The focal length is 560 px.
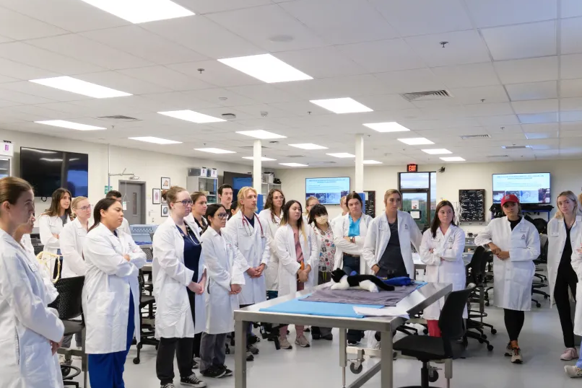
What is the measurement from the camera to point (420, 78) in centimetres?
651

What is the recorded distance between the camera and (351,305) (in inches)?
116

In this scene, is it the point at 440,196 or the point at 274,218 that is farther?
the point at 440,196

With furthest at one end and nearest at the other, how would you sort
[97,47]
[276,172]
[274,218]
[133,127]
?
[276,172] → [133,127] → [274,218] → [97,47]

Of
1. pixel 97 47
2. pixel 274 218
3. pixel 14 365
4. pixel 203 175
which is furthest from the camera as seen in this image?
pixel 203 175

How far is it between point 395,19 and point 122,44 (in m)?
2.41

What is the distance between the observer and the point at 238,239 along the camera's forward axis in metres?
5.36

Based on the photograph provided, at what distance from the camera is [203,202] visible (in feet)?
16.0

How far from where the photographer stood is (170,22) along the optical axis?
4.54 m

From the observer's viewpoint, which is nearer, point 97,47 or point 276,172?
point 97,47

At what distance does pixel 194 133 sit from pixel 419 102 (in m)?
4.49

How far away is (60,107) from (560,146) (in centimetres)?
1071

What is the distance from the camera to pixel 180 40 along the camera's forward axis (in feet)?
16.4

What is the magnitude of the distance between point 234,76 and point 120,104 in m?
2.37

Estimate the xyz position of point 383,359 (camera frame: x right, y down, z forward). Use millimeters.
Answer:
(436, 785, 2649)

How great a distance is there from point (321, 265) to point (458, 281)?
145 centimetres

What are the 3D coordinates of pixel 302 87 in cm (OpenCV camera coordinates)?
(13, -129, 691)

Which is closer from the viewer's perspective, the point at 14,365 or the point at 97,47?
the point at 14,365

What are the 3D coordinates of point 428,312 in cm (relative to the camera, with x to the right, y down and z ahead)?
(132, 114, 538)

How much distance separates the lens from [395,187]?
17501 millimetres

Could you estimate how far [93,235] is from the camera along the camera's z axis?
3.71 metres

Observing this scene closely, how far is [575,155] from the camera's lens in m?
14.9

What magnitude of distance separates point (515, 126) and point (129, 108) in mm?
6579
